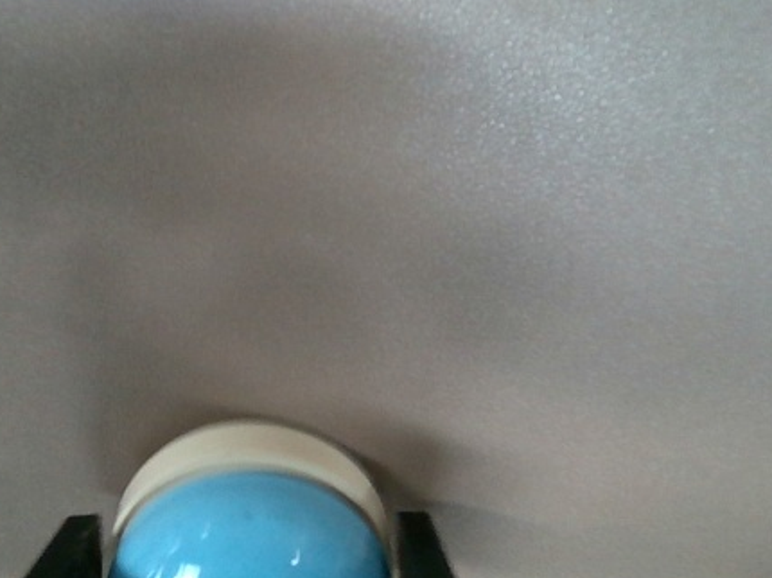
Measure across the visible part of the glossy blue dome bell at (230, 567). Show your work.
Physical size ≈ 5.5 cm
Edge pixels: (110, 567), (395, 567)
Apparent size = 395 - 110 = 285 px
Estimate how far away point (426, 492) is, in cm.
15.2
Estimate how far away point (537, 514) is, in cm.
15.2
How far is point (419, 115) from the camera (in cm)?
13.0
